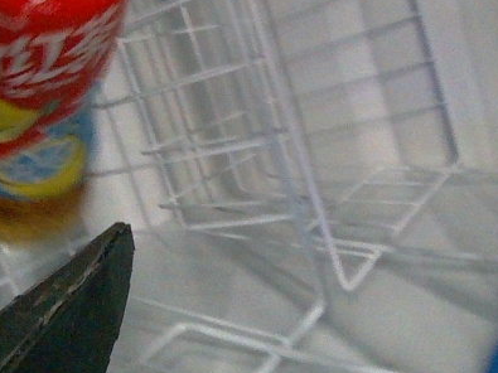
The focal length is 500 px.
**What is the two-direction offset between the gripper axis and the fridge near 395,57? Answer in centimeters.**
7.8 centimetres right, 9.2 centimetres down

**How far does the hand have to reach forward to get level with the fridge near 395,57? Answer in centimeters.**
32.7 centimetres

